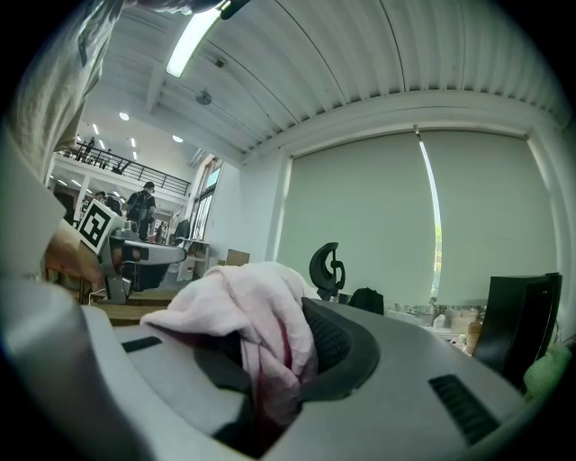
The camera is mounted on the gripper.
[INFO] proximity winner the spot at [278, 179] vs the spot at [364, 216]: the spot at [364, 216]
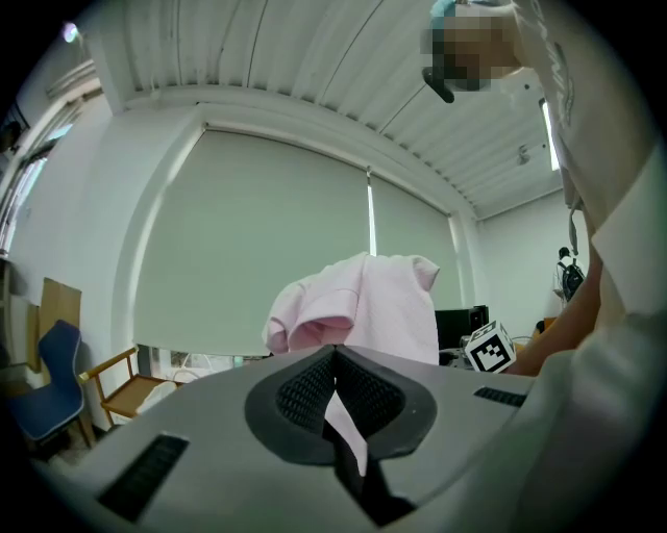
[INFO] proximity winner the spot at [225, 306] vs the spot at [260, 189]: the spot at [225, 306]
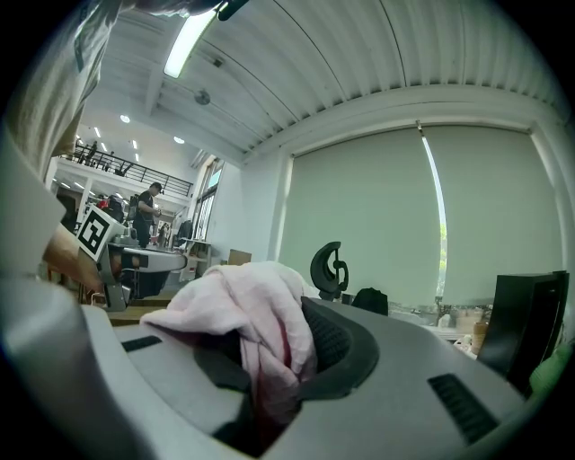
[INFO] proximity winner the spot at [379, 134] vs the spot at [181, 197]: the spot at [379, 134]
